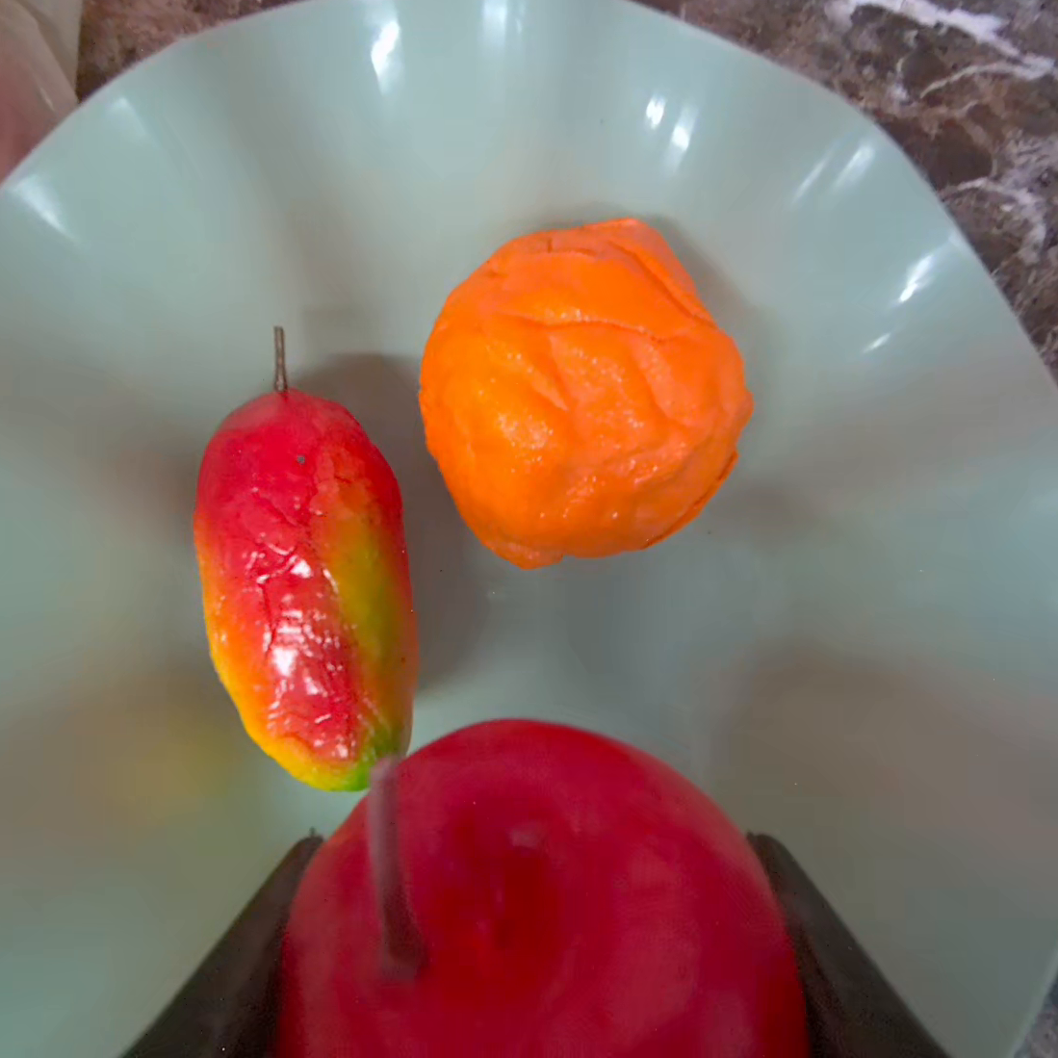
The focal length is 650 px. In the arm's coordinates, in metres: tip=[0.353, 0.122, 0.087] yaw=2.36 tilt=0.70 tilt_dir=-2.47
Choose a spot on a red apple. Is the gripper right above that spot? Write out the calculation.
Red apple: pixel (543, 864)
Spot straight below the gripper: (532, 864)
Offset right in the picture ≈ -0.002 m
Offset up in the picture ≈ 0.008 m
Picture right, in the arm's axes = (cos(yaw), sin(yaw)) = (cos(2.36), sin(2.36)) = (-0.710, 0.704)
Picture up, in the arm's axes = (-sin(yaw), cos(yaw)) = (-0.704, -0.710)
Move = offset right * picture right + offset up * picture up = -0.002 * (-0.710, 0.704) + 0.008 * (-0.704, -0.710) = (-0.004, -0.007) m
New position = tip + move = (0.353, 0.122) + (-0.004, -0.007) = (0.349, 0.115) m
Length of the move = sqrt((-0.004)^2 + (-0.007)^2) = 0.008 m
Lined up (within 0.02 m)? 0.008 < 0.02, so yes
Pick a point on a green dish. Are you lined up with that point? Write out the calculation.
Green dish: pixel (12, 503)
Spot straight below the gripper: (532, 864)
Offset right in the picture ≈ -0.095 m
Offset up in the picture ≈ 0.053 m
Picture right, in the arm's axes = (cos(yaw), sin(yaw)) = (cos(2.36), sin(2.36)) = (-0.710, 0.704)
Picture up, in the arm's axes = (-sin(yaw), cos(yaw)) = (-0.704, -0.710)
Move = offset right * picture right + offset up * picture up = -0.095 * (-0.710, 0.704) + 0.053 * (-0.704, -0.710) = (0.030, -0.105) m
New position = tip + move = (0.353, 0.122) + (0.030, -0.105) = (0.383, 0.017) m
Length of the move = sqrt(0.030^2 + (-0.105)^2) = 0.109 m
Lined up (within 0.02 m)? 0.109 >= 0.02, so no
